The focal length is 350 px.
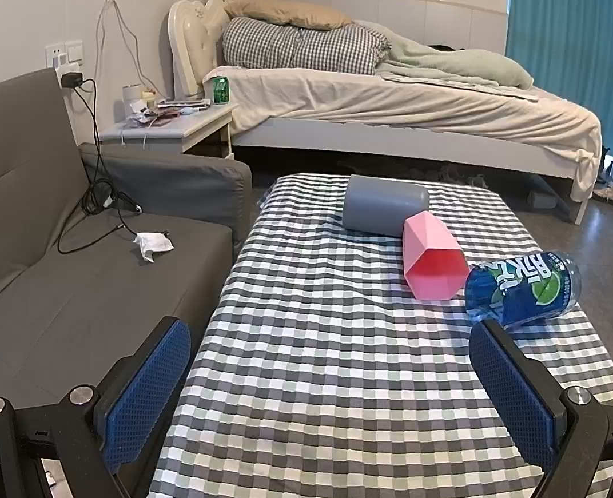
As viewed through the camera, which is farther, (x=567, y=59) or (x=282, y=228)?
(x=567, y=59)

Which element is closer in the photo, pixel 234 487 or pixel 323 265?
pixel 234 487

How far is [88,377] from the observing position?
0.469m

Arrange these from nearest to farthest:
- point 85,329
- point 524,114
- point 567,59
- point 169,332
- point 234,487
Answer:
point 169,332, point 234,487, point 85,329, point 524,114, point 567,59

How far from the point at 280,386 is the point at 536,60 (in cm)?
337.8

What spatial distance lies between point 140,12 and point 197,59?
0.394 m

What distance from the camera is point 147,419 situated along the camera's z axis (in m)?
0.080

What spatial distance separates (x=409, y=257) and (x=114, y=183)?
87.8 cm

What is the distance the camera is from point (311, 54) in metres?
1.485

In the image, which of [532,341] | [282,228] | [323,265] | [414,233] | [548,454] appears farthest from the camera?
[282,228]

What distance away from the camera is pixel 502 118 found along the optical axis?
4.311 ft

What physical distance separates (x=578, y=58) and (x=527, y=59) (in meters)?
0.594

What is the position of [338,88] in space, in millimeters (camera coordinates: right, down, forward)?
(135, -697, 1414)

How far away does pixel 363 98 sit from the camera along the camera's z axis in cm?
141.2

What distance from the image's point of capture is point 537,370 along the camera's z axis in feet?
0.244

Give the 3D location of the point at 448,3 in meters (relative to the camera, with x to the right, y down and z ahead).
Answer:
(1.153, -2.019, 2.217)

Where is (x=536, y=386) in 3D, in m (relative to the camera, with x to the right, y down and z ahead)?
(0.056, 0.036, 0.069)

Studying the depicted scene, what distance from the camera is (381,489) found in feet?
0.608

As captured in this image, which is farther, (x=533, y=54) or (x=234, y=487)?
(x=533, y=54)

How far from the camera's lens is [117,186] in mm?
897

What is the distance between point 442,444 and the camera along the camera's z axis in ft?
0.690

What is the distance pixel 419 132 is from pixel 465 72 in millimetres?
708

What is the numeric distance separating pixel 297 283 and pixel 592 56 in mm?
3651
